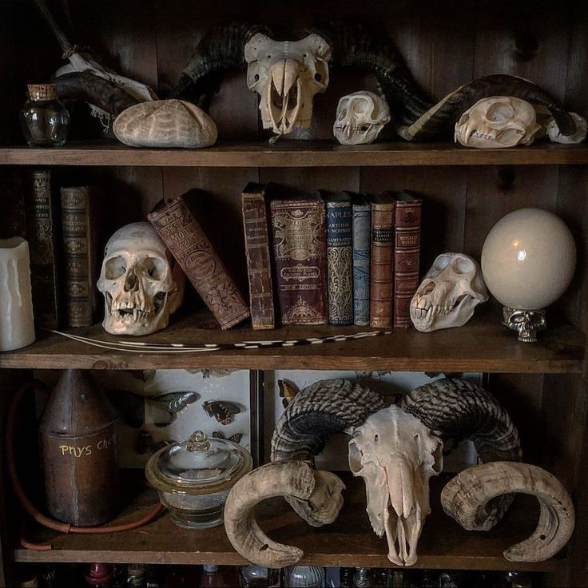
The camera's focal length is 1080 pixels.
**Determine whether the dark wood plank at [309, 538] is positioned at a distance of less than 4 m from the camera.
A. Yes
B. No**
A.

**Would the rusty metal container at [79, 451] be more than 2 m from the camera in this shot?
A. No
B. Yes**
A.

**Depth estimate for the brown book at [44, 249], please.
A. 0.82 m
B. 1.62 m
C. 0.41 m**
B.

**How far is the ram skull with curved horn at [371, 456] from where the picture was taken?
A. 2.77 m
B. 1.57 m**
B.

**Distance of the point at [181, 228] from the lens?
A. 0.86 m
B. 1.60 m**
B.

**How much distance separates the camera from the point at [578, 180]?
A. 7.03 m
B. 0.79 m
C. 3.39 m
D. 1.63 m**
D.

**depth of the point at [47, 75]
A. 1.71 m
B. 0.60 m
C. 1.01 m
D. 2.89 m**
A.

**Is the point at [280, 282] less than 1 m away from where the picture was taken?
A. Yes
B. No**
B.

